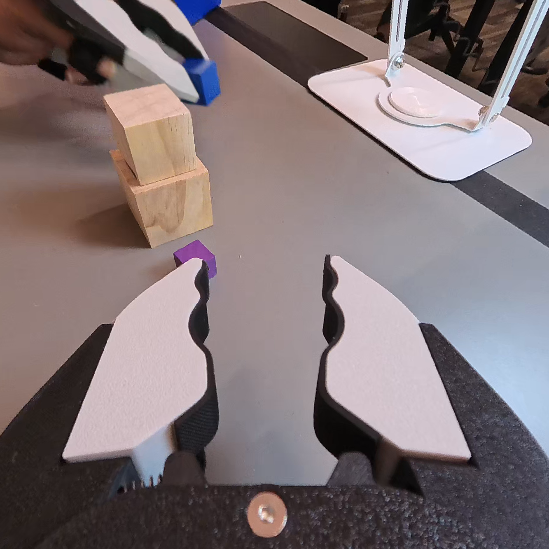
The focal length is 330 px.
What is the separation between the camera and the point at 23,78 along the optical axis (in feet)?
1.223

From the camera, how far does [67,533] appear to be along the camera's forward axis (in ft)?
0.151

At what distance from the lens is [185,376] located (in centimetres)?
7.6

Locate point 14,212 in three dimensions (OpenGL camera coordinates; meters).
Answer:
(-0.202, 0.047, -0.254)

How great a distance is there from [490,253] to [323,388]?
0.845 ft

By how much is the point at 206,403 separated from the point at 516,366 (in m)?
0.222

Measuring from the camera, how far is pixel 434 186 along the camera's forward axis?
1.033 feet

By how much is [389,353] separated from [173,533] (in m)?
0.059

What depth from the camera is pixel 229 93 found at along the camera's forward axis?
388 millimetres

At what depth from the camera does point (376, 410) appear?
6.9cm

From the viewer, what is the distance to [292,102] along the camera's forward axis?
15.26 inches

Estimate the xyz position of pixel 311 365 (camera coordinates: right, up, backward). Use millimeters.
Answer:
(22, -56, -201)

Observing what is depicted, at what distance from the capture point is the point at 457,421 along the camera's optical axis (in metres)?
0.067

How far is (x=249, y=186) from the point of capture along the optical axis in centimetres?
29.4

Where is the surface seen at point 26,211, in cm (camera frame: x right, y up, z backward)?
(-19.3, 4.9, -25.6)

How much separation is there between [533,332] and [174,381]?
0.252 meters
